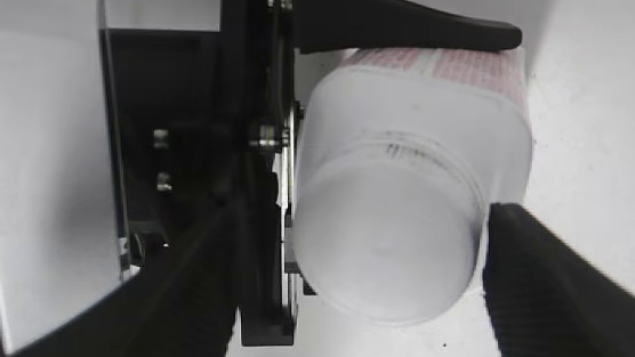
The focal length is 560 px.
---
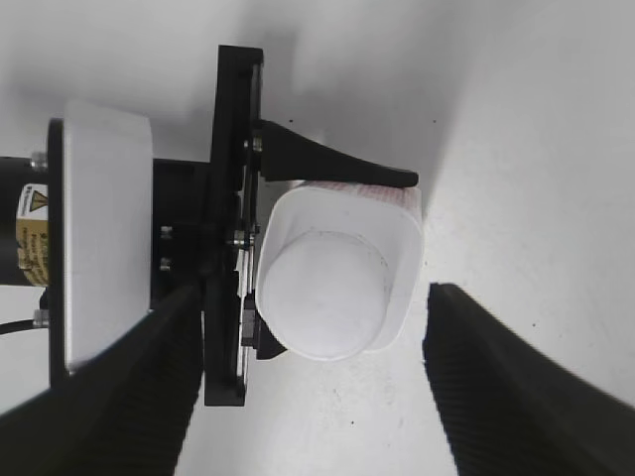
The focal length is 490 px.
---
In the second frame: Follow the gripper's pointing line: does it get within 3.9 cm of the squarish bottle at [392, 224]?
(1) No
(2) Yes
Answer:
2
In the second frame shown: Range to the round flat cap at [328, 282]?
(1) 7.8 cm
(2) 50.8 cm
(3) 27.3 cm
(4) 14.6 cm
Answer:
4
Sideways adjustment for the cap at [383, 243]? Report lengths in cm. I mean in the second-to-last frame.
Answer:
right by 0.4 cm
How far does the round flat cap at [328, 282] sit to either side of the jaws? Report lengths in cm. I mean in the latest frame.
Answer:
right by 0.4 cm
